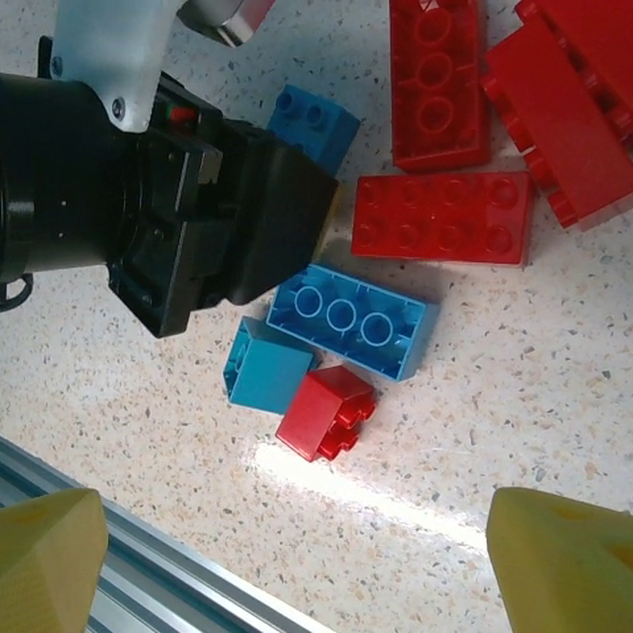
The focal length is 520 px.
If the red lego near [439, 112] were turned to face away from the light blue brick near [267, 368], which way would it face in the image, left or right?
right
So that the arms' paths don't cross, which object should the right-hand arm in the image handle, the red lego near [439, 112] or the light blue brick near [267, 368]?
the red lego
